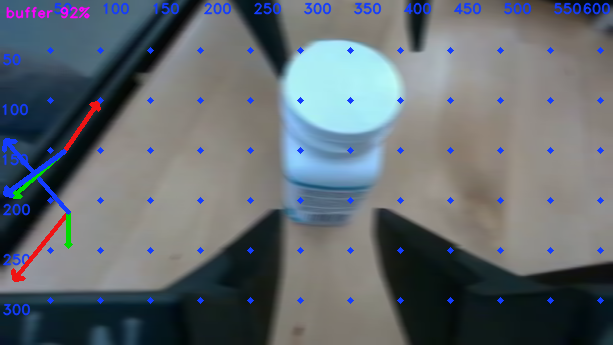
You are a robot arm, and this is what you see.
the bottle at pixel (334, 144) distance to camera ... 9 centimetres
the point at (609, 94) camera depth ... 21 centimetres
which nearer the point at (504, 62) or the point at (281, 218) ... the point at (281, 218)
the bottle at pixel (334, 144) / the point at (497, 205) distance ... 13 centimetres
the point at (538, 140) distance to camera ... 20 centimetres
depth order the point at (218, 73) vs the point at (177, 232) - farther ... the point at (218, 73)
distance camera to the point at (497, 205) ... 18 centimetres
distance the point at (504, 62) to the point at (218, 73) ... 20 centimetres
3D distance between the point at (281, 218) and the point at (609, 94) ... 26 centimetres
